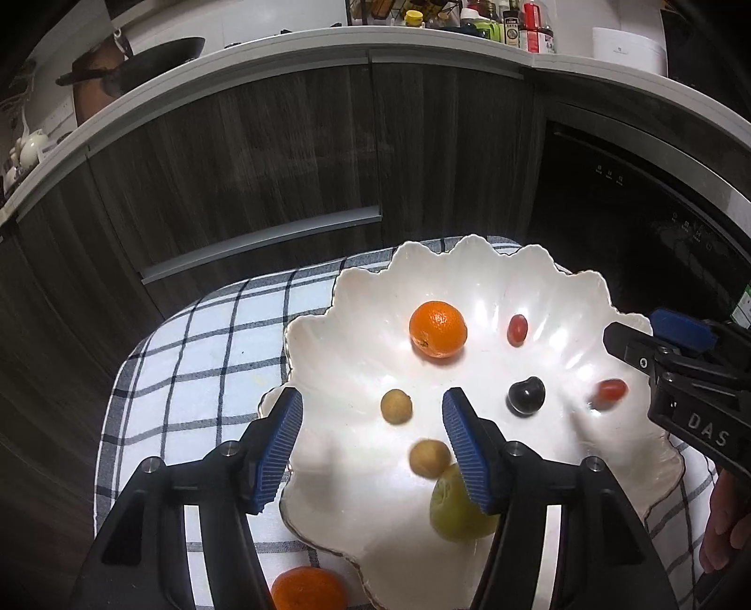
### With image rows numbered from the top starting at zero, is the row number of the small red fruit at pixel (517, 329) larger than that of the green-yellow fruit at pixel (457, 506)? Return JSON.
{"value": "no"}

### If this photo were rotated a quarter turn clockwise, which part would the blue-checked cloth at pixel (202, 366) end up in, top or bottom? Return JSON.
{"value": "top"}

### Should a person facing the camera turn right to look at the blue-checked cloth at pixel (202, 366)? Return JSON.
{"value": "yes"}

